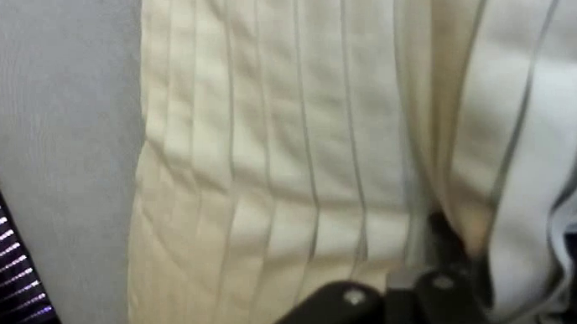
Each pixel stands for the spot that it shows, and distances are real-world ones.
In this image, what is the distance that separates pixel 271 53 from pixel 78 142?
247 mm

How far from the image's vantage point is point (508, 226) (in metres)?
0.134

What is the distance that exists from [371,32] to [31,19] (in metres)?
0.301

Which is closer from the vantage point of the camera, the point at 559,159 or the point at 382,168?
the point at 559,159

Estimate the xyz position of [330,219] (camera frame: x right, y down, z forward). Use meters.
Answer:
(0.013, 0.018, 0.186)

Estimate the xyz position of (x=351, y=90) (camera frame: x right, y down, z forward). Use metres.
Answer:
(0.017, -0.019, 0.168)

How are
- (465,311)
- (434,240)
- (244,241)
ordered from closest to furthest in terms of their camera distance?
(465,311) → (434,240) → (244,241)

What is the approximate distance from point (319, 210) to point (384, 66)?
2.02 inches

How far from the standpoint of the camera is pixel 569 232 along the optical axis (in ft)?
0.460

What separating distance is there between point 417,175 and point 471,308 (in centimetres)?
5.8

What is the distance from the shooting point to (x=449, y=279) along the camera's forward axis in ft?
0.410

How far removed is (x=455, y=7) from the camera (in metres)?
0.131

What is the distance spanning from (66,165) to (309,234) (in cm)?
26.1

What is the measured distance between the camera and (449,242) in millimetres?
147

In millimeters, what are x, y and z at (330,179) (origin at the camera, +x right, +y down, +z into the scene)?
(12, 5, 182)

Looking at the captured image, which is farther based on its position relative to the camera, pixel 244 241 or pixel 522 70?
pixel 244 241

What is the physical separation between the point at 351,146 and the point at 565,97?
2.56 inches

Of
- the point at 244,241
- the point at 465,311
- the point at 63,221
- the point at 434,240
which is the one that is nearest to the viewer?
the point at 465,311

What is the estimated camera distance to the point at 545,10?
4.70 inches

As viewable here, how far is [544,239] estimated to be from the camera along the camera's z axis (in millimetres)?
133

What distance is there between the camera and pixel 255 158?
20.0 cm

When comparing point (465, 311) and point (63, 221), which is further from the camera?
point (63, 221)

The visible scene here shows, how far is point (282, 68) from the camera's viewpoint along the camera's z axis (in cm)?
18.3
